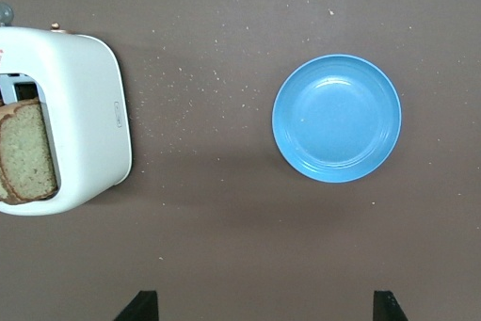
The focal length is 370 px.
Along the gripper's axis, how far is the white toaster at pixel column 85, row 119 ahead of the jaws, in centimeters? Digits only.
29.2
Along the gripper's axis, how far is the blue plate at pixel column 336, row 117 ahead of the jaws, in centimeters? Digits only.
42.3
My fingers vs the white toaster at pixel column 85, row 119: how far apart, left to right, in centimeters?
24.4 left
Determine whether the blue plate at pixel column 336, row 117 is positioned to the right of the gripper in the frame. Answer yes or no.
Yes
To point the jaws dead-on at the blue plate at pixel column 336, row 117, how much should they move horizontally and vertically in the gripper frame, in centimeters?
8.2 right, 9.4 up
